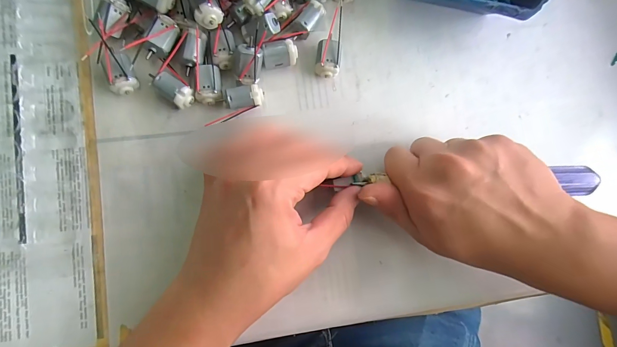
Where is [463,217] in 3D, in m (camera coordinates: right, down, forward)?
(0.096, 0.027, 0.194)

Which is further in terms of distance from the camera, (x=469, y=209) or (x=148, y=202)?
(x=148, y=202)

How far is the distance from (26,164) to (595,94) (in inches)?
18.64

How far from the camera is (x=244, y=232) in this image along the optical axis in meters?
0.171

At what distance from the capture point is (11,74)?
226mm

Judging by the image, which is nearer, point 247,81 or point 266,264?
point 266,264

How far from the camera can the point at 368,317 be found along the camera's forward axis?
242 millimetres

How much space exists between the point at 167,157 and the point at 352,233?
153mm

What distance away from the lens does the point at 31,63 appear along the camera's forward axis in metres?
0.228

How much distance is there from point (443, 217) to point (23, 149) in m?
0.293

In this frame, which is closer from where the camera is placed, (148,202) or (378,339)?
(148,202)

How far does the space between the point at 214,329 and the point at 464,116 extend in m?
0.250

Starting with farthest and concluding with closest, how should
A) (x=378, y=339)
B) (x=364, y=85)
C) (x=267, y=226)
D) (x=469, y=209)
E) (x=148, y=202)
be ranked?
(x=378, y=339), (x=364, y=85), (x=148, y=202), (x=469, y=209), (x=267, y=226)

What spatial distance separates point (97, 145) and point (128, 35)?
0.086 meters

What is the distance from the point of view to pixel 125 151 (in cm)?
23.2

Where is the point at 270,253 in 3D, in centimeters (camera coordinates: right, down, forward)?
(-2.1, 4.4, 17.3)

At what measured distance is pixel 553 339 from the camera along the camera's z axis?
1072mm

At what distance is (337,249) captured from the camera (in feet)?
0.795

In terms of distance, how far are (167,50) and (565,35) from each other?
13.49 inches

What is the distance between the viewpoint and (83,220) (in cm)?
22.5

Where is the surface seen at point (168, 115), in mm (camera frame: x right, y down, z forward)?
(-108, -45, 239)

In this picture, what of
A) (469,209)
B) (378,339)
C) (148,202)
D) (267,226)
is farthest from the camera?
(378,339)

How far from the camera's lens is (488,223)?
0.189 metres
